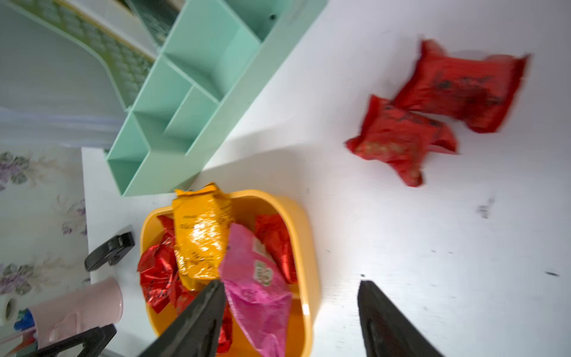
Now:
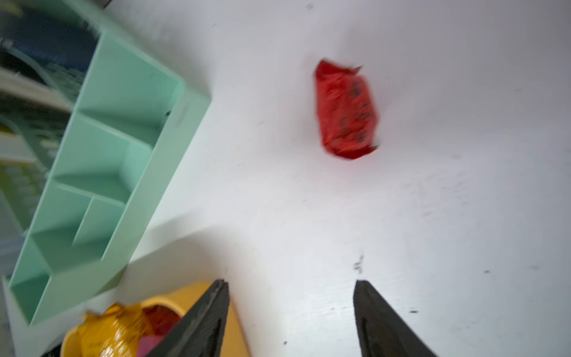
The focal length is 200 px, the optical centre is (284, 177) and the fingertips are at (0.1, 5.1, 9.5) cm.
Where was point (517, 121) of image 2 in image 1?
out of view
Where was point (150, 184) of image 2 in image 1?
[245, 87]
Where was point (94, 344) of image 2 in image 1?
[189, 216]
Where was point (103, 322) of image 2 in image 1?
[198, 198]
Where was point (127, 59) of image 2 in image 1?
out of view
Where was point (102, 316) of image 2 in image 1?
[197, 193]
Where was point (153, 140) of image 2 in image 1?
[262, 34]
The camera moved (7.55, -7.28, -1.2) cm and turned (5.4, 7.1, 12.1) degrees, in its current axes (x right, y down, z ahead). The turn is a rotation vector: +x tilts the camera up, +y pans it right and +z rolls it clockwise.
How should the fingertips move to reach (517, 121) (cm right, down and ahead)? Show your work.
In image 1: out of view, so can't triangulate
Depth by eye ≈ 16.1 cm
Right of the camera ≈ 18.7 cm
Down from the camera ≈ -4.3 cm
From the fingertips = (right, down, depth) - fingertips = (18.7, -4.3, 16.1) - (0.1, 5.1, 9.5) = (18.6, -9.4, 6.6) cm
Between the fingers? no
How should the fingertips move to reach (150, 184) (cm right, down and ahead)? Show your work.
In image 1: (245, 87)
Lens distortion: small, but non-square pixels can throw off triangulation
Depth by eye ≈ 25.6 cm
Right of the camera ≈ -17.3 cm
Down from the camera ≈ 0.8 cm
From the fingertips = (right, down, depth) - fingertips = (-17.3, 0.8, 25.6) - (0.1, 5.1, 9.5) = (-17.4, -4.3, 16.1) cm
Between the fingers? no
